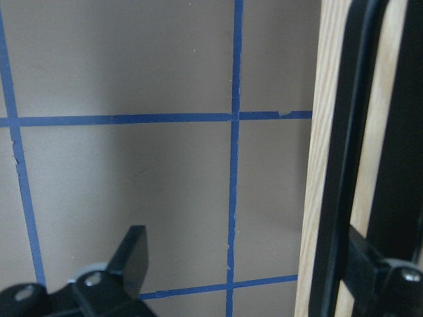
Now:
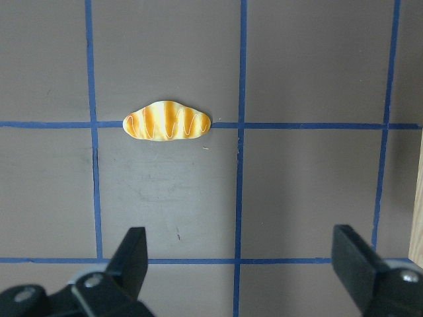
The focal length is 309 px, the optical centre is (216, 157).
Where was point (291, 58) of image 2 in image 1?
[77, 13]
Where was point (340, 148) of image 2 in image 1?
[172, 150]
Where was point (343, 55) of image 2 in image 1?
[162, 9]
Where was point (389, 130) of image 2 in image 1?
[241, 121]
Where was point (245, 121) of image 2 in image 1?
[19, 115]
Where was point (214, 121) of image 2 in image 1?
out of view
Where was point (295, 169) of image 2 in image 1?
[110, 181]
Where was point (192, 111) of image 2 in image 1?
out of view
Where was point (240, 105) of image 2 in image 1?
[4, 91]
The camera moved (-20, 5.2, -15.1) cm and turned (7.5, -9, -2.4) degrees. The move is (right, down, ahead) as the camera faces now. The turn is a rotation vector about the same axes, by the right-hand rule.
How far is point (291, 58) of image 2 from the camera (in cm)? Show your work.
Same point in image 1: (77, 13)
Lens distortion: small
With the camera's turn undone = (77, 13) rotated by (-7.5, 9, 2.4) degrees = (142, 62)
Shift in x = 142 - 291 = -149 px
Pixels from centre = 142 - 216 = -74 px
Depth = (focal length * move right - pixels from centre * move ahead) / shift = (309 * (-20) - (-74) * (-15.1)) / (-149) = (-6180 - 1117.4) / (-149) = -7297.4 / (-149) = 49.0 cm
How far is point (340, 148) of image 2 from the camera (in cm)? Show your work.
Same point in image 1: (172, 150)
Lens distortion: small
With the camera's turn undone = (172, 150) rotated by (-7.5, 9, 2.4) degrees = (220, 190)
Shift in x = 220 - 340 = -120 px
Pixels from centre = 220 - 216 = 4 px
Depth = (focal length * move right - pixels from centre * move ahead) / shift = (309 * (-20) - 4 * (-15.1)) / (-120) = (-6180 - (-60.4)) / (-120) = -6119.6 / (-120) = 51.0 cm
